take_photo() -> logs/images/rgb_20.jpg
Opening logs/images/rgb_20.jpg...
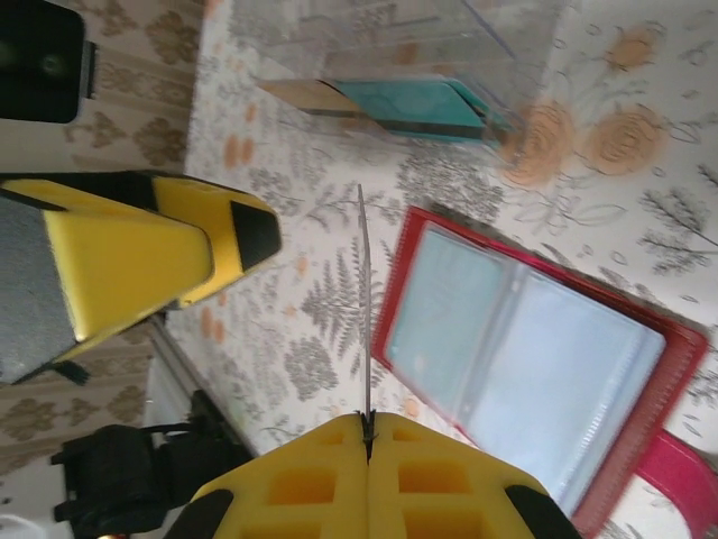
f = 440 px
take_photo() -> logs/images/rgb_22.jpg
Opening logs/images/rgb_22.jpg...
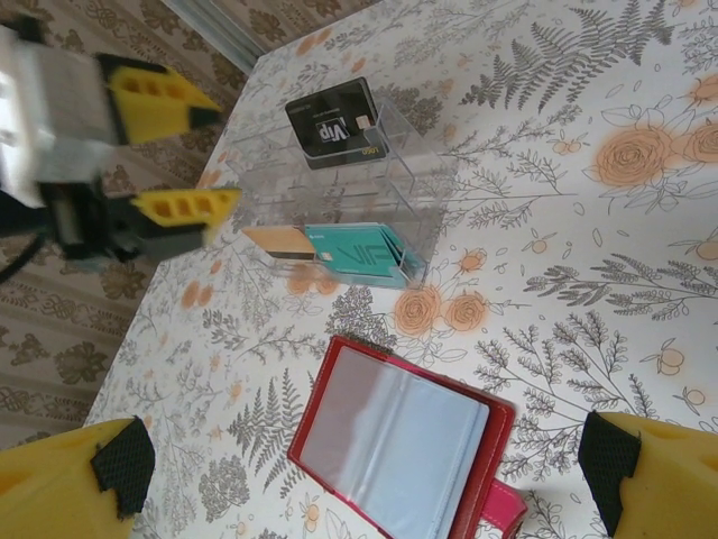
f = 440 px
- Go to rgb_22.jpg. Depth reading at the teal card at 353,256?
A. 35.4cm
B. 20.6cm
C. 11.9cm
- A
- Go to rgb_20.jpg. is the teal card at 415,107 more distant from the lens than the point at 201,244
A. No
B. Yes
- B
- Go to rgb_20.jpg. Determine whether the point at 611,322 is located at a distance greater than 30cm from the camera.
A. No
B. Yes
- A
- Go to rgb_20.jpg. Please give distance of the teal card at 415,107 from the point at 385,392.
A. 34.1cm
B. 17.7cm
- B
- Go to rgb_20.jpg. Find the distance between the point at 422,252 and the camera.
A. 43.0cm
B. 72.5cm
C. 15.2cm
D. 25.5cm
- D
